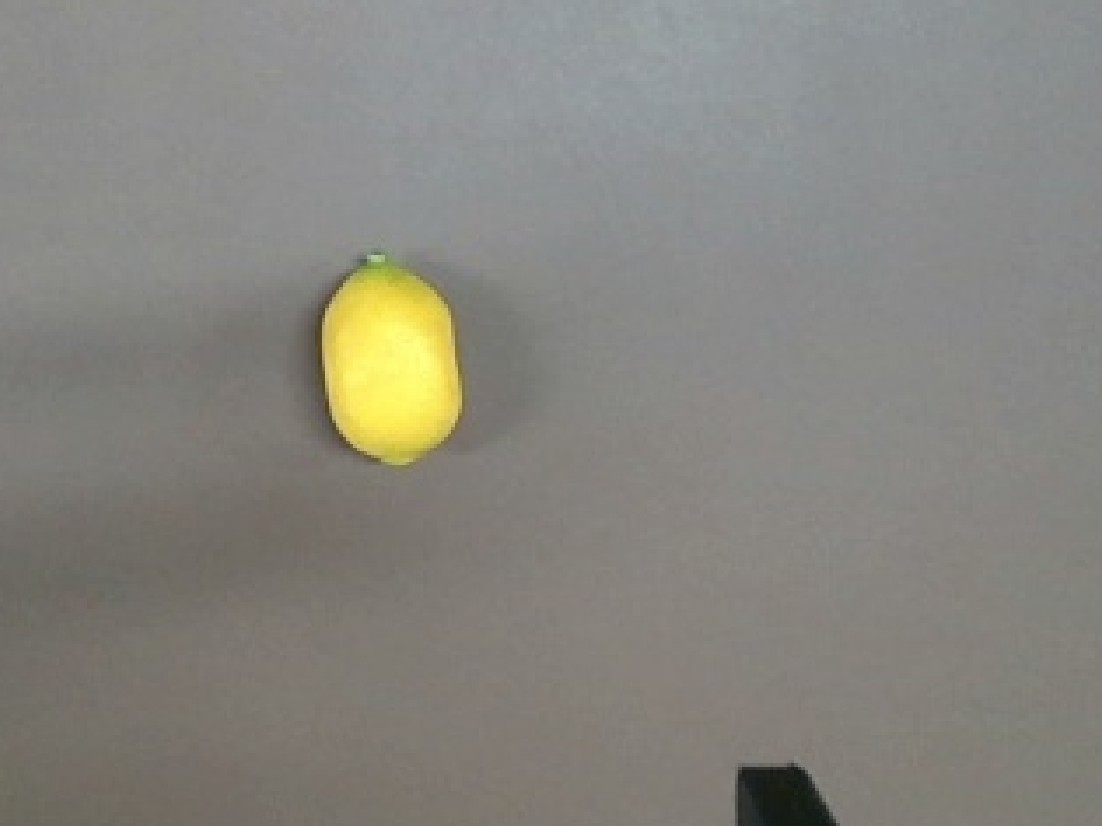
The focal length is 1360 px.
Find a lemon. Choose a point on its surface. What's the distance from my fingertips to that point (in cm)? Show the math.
Where the fingertips would meet: at (342, 789), depth ~ 16.4 cm
Lemon: at (393, 362), depth ~ 57.8 cm
Forward = object depth - fingertip depth = 57.8 - 16.4 = 41.4 cm
Right of the fingertips ~ -0.6 cm
Down from the fingertips ~ -3.2 cm
Straight-line distance = sqrt(forward**2 + right**2 + down**2) = sqrt(41.4**2 + (-0.6)**2 + (-3.2)**2) = 41.5 cm
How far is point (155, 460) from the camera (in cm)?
64.2
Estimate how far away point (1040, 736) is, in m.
0.655
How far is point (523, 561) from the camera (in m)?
0.647
